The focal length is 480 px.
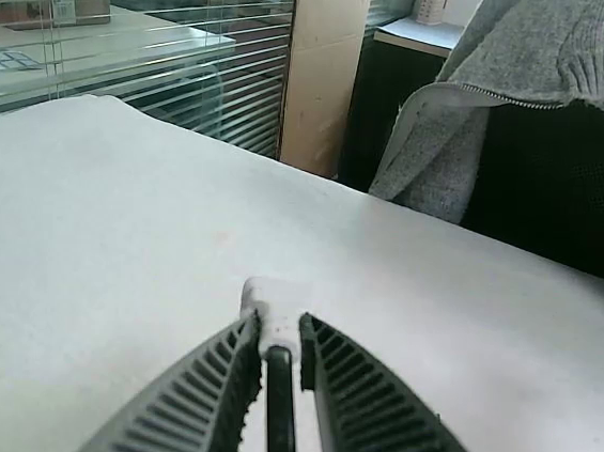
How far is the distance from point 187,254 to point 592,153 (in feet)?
1.000

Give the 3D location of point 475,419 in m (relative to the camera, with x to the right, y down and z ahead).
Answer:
(0.085, 0.095, 0.240)

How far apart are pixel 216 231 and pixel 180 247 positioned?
0.027 meters

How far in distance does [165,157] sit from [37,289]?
14.1 cm

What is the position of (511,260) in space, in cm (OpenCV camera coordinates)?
(14.8, 2.4, 34.8)

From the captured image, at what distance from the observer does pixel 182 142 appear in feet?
1.227

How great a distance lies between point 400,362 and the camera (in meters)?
0.256

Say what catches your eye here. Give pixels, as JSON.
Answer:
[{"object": "white two-prong plug", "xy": [270, 295]}]

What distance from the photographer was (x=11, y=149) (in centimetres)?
32.2

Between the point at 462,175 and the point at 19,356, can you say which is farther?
the point at 462,175

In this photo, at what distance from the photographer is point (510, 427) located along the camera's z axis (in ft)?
0.792

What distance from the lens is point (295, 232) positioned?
32.0 cm

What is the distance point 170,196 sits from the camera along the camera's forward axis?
0.321 metres

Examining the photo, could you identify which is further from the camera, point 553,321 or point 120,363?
point 553,321

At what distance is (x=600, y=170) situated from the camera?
14.62 inches

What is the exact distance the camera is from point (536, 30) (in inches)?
12.26

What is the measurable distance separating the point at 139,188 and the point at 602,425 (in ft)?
0.987

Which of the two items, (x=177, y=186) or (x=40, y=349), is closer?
(x=40, y=349)
